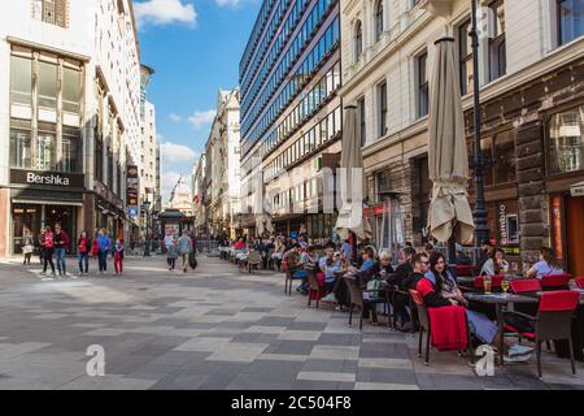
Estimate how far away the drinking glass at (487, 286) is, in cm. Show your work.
Edges: (487, 275), (487, 294)
True size ~ 27.6 cm
Size in the image = 294 - 275 = 19 px
Focal length ~ 550 px
Distance from the camera = focal length * true size / size in the image = 550 * 27.6 / 19 = 798.9 cm
